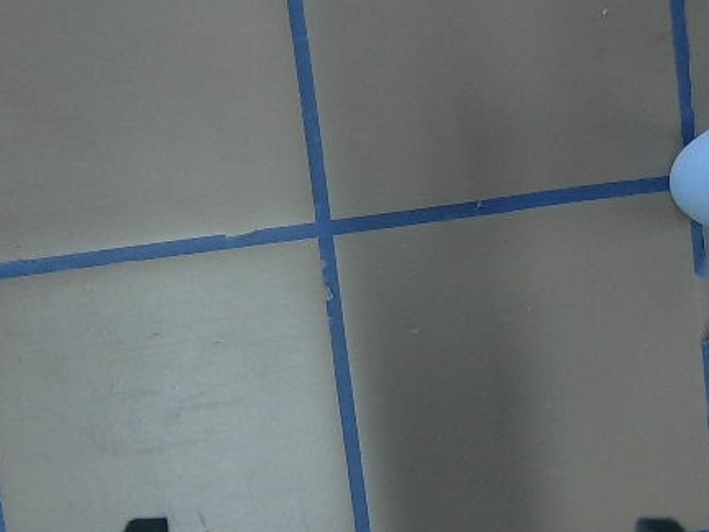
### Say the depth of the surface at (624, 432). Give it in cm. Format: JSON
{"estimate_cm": 50.9}

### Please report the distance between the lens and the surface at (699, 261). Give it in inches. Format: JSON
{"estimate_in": 19.6}

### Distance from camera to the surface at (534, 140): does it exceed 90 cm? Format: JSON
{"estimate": false}

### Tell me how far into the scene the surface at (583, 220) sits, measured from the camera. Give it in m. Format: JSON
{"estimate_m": 0.495}

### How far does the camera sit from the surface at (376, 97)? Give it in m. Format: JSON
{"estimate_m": 0.485}

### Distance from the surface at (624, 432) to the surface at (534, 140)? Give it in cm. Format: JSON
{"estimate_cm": 20.1}

